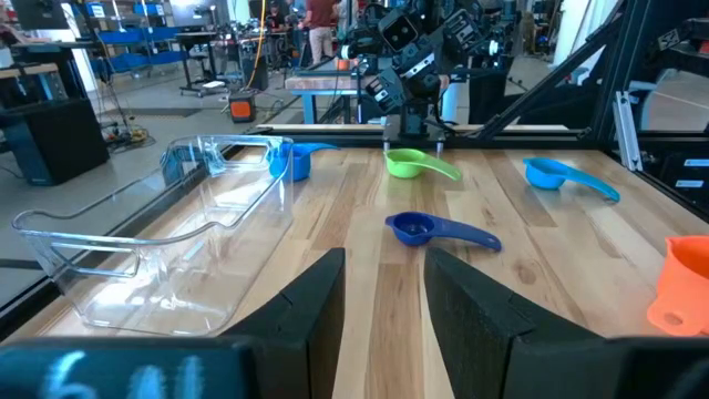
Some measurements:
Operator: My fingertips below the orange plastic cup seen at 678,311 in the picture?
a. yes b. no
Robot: b. no
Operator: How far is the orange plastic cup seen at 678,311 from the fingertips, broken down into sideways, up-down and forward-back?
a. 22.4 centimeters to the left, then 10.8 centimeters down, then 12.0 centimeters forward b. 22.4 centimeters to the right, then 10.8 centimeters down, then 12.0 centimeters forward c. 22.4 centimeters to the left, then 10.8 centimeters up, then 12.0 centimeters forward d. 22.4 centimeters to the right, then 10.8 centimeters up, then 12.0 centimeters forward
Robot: b. 22.4 centimeters to the right, then 10.8 centimeters down, then 12.0 centimeters forward
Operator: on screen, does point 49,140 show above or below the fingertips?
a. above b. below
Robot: a. above
